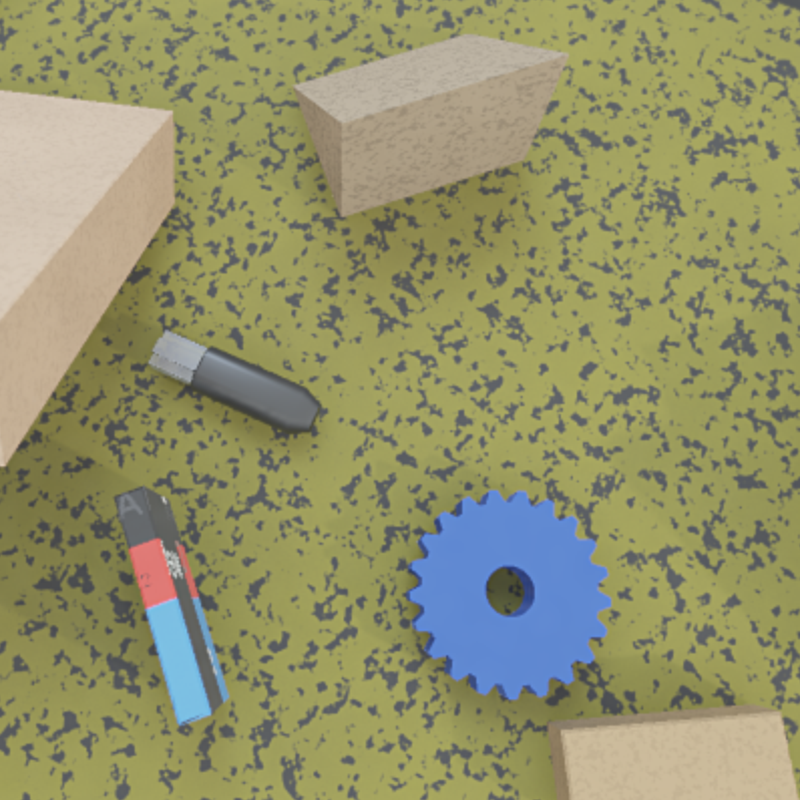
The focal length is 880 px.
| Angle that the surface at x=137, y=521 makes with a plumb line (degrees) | 90 degrees |
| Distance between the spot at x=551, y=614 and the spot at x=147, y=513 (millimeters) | 114 millimeters |
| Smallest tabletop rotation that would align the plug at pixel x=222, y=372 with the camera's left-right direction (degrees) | 23 degrees |
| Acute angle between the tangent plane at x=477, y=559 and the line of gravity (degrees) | 90 degrees |
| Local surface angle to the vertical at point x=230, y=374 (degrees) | 88 degrees |
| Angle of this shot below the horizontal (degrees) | 77 degrees |
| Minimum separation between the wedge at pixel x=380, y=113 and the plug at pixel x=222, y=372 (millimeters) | 59 millimeters |
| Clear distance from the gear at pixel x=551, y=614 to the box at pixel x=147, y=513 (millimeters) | 56 millimeters |
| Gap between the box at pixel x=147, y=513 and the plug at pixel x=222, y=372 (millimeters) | 32 millimeters |
